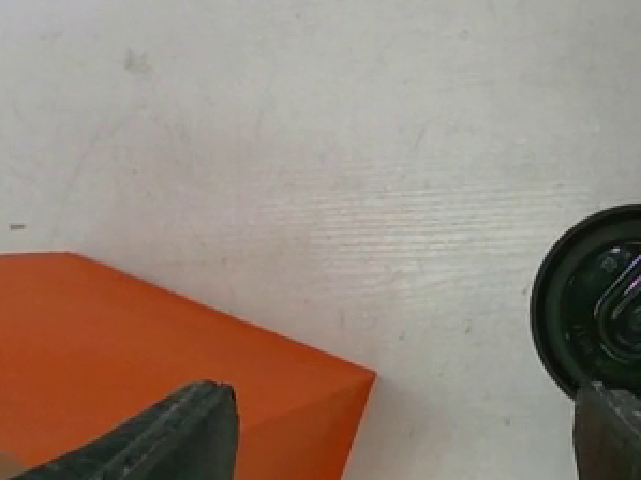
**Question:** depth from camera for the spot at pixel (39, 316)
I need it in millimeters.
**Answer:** Roughly 389 mm.

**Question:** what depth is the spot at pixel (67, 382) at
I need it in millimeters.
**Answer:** Roughly 322 mm.

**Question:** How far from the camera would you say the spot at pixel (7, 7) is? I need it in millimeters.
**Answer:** Roughly 562 mm.

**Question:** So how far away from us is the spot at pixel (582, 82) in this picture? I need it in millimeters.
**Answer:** Roughly 429 mm.

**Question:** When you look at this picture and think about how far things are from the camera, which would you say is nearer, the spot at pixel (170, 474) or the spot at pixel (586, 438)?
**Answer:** The spot at pixel (170, 474).

